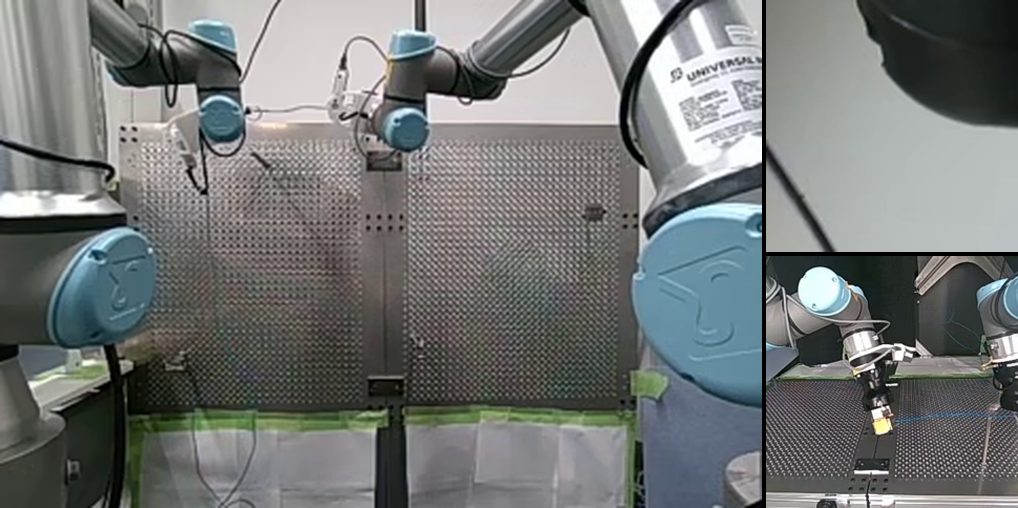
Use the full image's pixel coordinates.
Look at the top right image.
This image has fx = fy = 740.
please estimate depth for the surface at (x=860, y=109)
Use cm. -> The surface at (x=860, y=109) sits about 155.8 centimeters away.
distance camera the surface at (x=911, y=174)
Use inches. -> 54.6 inches or so.
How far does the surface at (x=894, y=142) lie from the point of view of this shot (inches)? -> 57.3 inches, roughly.
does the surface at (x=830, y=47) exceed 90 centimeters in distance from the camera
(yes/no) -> Yes
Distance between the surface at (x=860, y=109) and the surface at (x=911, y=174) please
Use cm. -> About 23.2 centimeters, straight-line.
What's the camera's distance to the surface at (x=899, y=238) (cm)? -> I'd say 131.0 centimeters.
